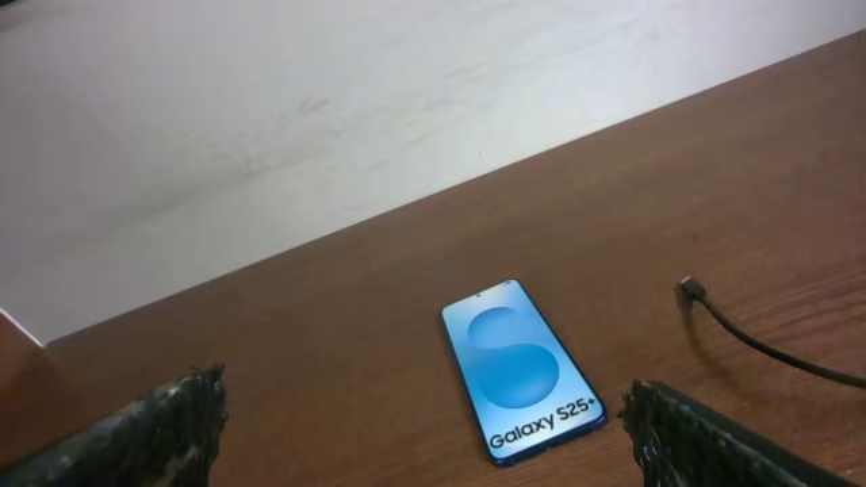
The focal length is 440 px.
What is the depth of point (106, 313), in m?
0.640
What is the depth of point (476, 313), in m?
0.370
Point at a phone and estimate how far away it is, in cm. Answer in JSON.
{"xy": [536, 403], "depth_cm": 27.8}
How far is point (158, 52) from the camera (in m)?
0.508
